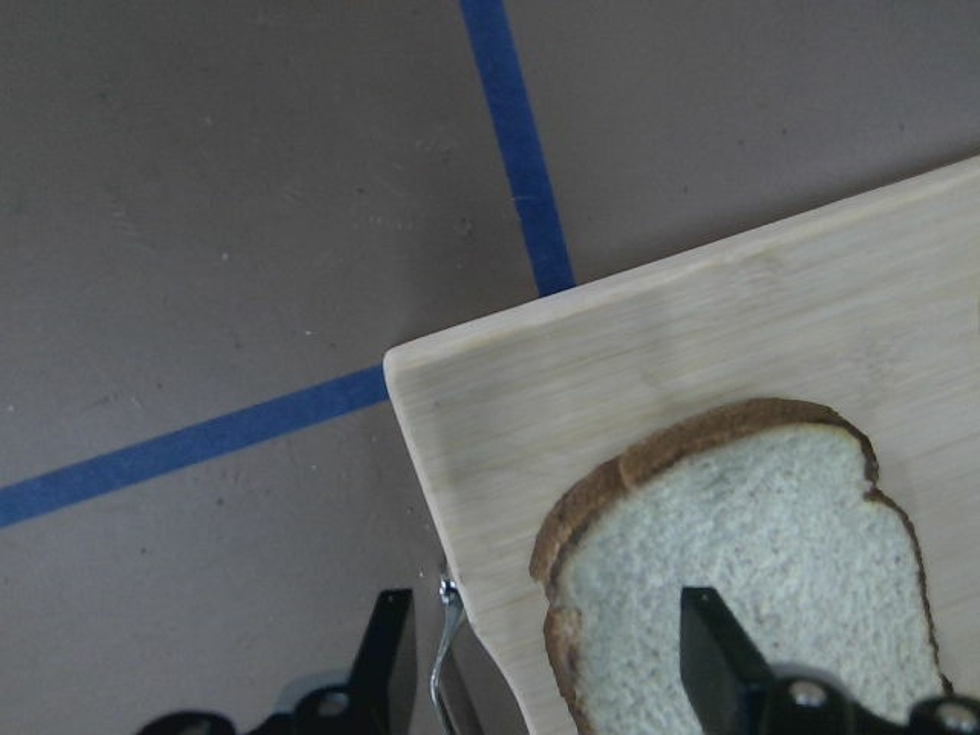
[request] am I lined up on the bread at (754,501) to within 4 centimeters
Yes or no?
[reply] No.
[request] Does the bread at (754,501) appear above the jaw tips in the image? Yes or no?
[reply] Yes.
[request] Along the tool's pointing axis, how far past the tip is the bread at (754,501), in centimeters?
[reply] 2.3 centimeters.
